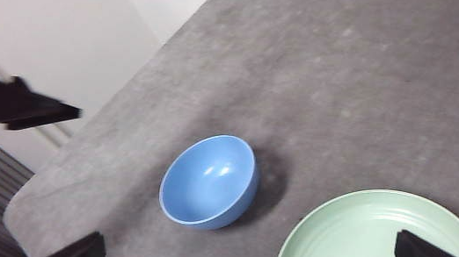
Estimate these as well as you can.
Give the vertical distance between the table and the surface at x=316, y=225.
It's 2 cm up.
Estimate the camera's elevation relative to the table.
It's 40 cm up.
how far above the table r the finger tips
The tips are 29 cm up.
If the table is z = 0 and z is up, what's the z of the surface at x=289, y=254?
Its height is 2 cm.
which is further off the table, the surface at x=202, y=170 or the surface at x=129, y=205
The surface at x=202, y=170 is higher.
